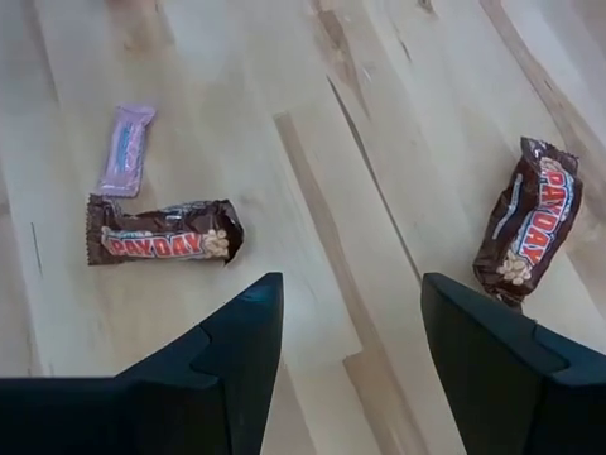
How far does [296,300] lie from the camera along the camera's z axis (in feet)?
0.779

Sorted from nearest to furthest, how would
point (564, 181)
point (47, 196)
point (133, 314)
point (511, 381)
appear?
1. point (511, 381)
2. point (564, 181)
3. point (133, 314)
4. point (47, 196)

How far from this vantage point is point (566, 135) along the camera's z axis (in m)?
0.245

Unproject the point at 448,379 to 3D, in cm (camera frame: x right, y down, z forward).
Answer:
(3.3, 3.5, 9.1)

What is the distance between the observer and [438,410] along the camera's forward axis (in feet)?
0.709

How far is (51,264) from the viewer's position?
0.842ft

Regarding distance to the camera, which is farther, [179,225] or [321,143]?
[321,143]

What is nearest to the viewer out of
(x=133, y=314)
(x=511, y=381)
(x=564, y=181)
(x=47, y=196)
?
(x=511, y=381)

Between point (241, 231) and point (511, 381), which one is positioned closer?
point (511, 381)

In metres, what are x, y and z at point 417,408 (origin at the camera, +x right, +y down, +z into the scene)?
(0.062, 0.098, 0.217)

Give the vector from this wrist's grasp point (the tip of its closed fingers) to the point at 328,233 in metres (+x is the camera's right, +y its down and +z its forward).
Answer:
(-0.001, -0.016, 0.137)

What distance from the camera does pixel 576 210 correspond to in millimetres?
210

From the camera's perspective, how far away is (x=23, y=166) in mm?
275

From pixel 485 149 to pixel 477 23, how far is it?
0.093 meters

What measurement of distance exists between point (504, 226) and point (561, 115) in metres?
0.094

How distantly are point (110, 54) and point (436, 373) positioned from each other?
296 mm

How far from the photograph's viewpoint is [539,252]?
20.7 centimetres

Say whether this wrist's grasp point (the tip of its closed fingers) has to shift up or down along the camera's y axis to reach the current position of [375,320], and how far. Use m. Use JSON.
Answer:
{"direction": "down", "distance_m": 0.034}

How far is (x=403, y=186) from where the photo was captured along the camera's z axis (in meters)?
0.248

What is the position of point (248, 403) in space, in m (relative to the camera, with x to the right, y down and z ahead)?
(-0.009, 0.031, 0.071)

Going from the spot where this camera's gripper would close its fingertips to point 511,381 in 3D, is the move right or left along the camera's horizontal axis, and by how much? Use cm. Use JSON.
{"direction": "right", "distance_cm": 1.9}

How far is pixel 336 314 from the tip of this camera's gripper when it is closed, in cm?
12.9

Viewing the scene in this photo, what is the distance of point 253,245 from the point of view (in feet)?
0.812

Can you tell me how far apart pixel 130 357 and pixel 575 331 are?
0.252 m

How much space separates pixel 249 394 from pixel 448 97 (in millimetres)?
242

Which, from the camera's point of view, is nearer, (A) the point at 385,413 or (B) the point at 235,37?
(A) the point at 385,413

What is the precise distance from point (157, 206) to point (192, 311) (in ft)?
0.228
